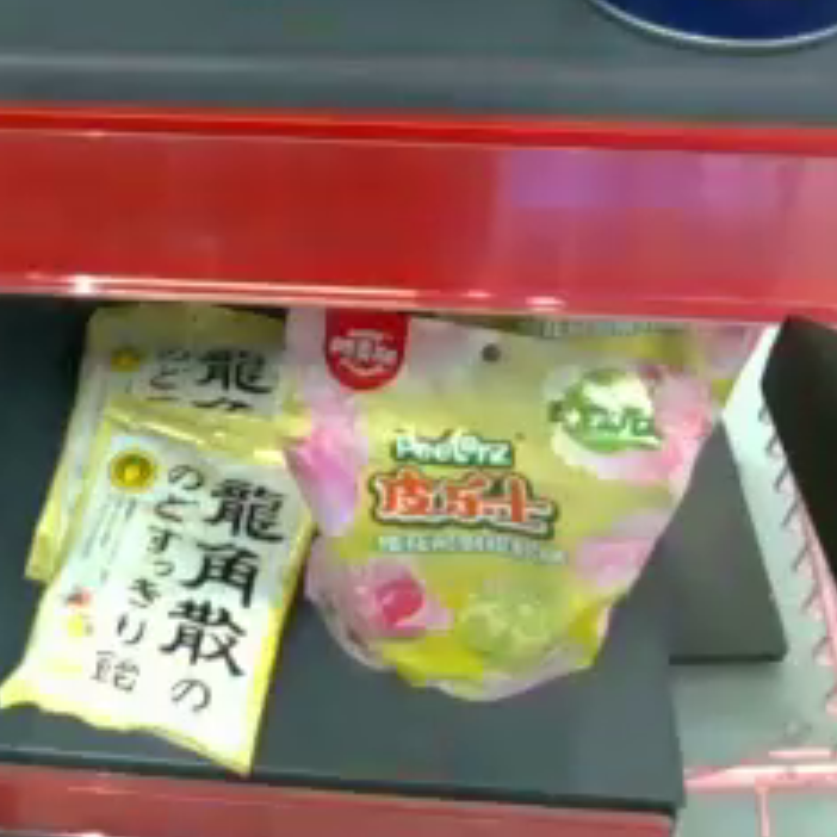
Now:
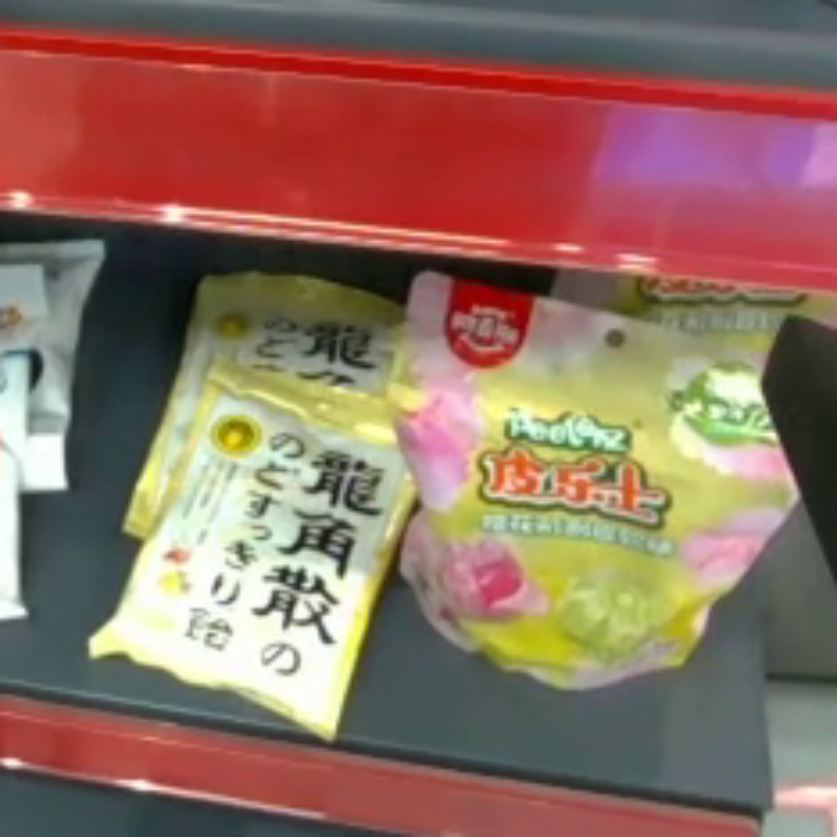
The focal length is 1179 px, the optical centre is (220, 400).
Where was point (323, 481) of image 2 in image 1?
[223, 510]
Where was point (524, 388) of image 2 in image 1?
[406, 408]
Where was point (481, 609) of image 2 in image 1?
[386, 629]
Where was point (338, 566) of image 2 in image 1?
[242, 596]
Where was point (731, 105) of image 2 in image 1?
[539, 139]
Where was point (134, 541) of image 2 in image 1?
[36, 587]
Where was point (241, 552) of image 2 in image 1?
[144, 589]
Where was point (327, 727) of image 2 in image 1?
[241, 761]
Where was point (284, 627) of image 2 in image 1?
[192, 663]
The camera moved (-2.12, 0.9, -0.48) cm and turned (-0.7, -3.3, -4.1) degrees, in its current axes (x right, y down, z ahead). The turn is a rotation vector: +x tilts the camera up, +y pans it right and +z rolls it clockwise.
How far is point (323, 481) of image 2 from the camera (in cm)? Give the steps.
In image 1: (223, 510)
Lens distortion: small
Without the rotation = (223, 510) rotated by (0.7, 3.3, 4.1) degrees = (284, 498)
Parallax in x = 284 - 323 = -39 px
Pixels from centre = 284 - 220 = 64 px
Depth = (focal length × move right - pixels from centre × move ahead) / parallax = (1179 × (-2.12) - 64 × (-0.48)) / (-39) = (-2499.48 - (-30.72)) / (-39) = -2468.76 / (-39) = 63.3 cm
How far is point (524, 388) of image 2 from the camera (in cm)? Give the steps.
In image 1: (406, 408)
Lens distortion: small
Without the rotation = (406, 408) rotated by (0.7, 3.3, 4.1) degrees = (476, 409)
Parallax in x = 476 - 524 = -48 px
Pixels from centre = 476 - 220 = 256 px
Depth = (focal length × move right - pixels from centre × move ahead) / parallax = (1179 × (-2.12) - 256 × (-0.48)) / (-48) = (-2499.48 - (-122.88)) / (-48) = -2376.6 / (-48) = 49.5 cm
